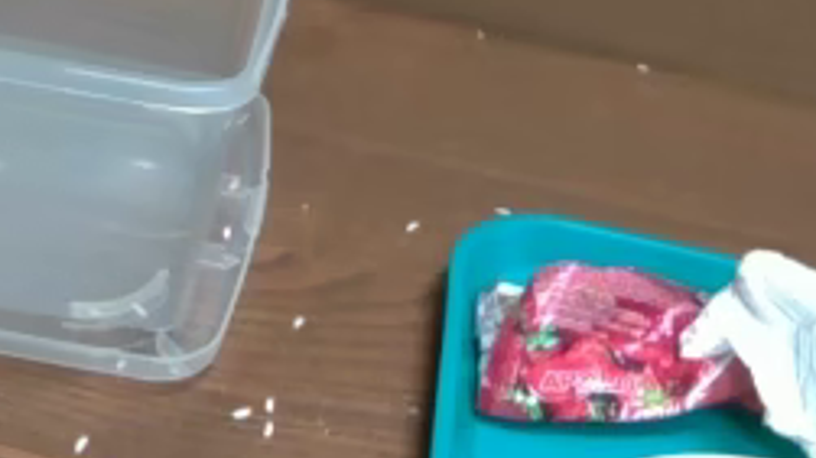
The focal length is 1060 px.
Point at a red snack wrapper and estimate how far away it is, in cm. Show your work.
Location: (580, 362)
Endpoints: (616, 271), (616, 420)
Size in pixels = 420 - 271 = 149 px
Actual size ~ 5.1 cm
Depth = focal length * actual size / size in pixels = 1060 * 5.1 / 149 = 36.3 cm
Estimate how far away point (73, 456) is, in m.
0.304
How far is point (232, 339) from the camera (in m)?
0.358
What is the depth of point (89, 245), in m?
0.327
